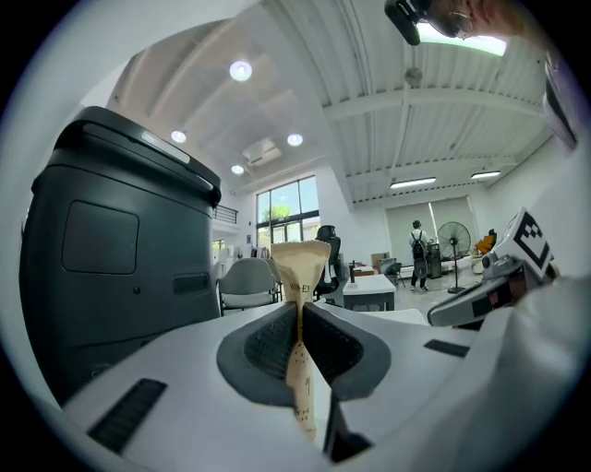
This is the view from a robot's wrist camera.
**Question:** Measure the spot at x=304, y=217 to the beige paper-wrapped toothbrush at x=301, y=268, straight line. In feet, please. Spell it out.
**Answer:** Eighteen feet

